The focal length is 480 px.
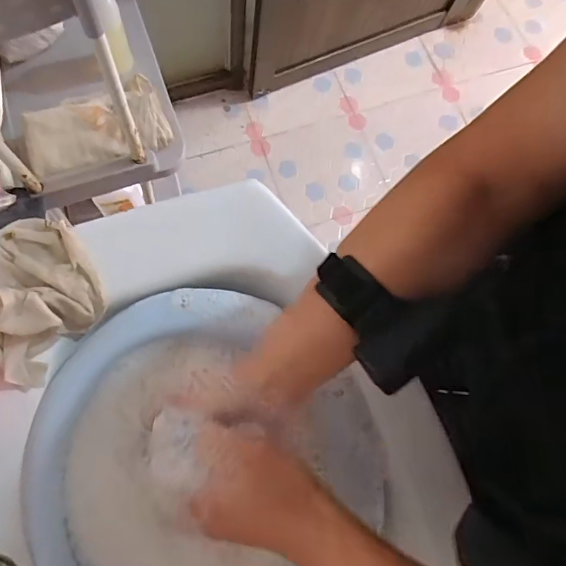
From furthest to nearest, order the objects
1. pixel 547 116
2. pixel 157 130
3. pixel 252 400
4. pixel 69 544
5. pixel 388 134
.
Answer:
pixel 388 134
pixel 157 130
pixel 69 544
pixel 252 400
pixel 547 116

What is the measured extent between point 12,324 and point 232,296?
205 millimetres

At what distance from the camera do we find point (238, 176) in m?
1.322

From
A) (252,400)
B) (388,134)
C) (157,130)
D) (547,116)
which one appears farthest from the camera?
(388,134)

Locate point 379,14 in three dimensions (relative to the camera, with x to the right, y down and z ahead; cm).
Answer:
(27.4, -77.1, 131.6)

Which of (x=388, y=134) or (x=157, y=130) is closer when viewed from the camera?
(x=157, y=130)

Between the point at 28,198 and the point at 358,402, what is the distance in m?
0.533

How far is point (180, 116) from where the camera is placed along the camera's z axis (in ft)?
4.304

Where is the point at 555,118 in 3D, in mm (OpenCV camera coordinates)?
(148, -93, 281)

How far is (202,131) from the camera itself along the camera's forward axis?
132.9cm

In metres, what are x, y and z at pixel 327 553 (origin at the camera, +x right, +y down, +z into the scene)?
(0.022, 0.160, 0.334)

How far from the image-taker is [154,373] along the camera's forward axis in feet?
1.521

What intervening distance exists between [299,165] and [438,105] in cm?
44.3

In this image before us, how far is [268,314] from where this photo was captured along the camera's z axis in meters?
0.479

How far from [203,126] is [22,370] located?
3.467ft

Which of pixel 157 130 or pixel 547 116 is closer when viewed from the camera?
pixel 547 116

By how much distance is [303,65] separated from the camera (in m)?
1.380

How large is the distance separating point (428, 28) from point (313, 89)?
1.274ft

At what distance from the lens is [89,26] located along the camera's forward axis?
422mm

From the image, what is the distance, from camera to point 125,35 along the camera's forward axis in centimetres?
72.5

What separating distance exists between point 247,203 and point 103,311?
17.9 centimetres

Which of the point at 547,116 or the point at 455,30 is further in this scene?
the point at 455,30

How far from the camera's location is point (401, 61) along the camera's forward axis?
147.5 centimetres
